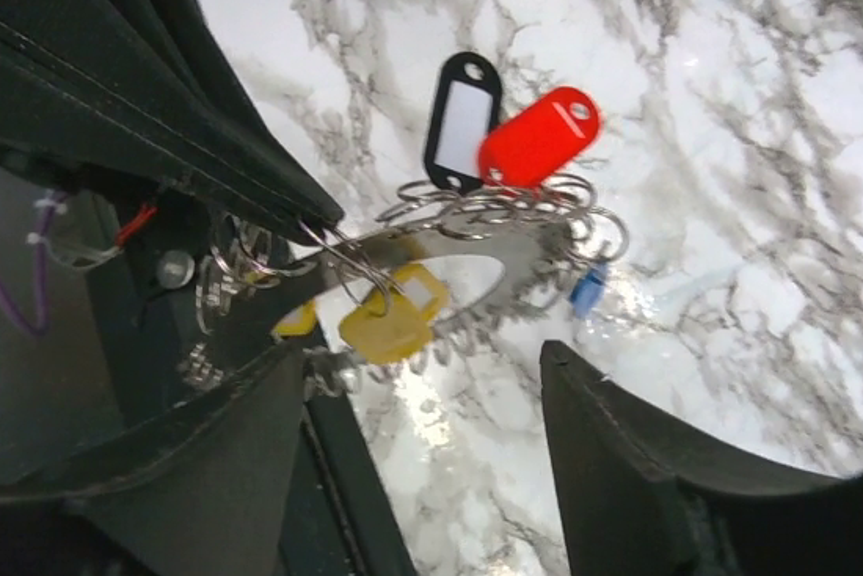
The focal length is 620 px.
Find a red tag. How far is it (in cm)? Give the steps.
Pixel: (554, 129)
Endpoints: (520, 114), (557, 168)
Size in the image = √((557 − 520)² + (168 − 114)²) = 65 px
Actual size ≈ 2.2 cm
Distance = focal length × actual size ÷ size in the image = 620 × 2.2 ÷ 65 = 21.0 cm
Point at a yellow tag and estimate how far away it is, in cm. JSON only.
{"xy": [300, 324], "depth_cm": 16.3}
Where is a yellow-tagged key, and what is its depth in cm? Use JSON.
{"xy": [386, 339], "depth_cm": 17.8}
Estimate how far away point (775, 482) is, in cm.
6.3
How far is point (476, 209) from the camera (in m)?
0.169
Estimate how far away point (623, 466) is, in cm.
7.6
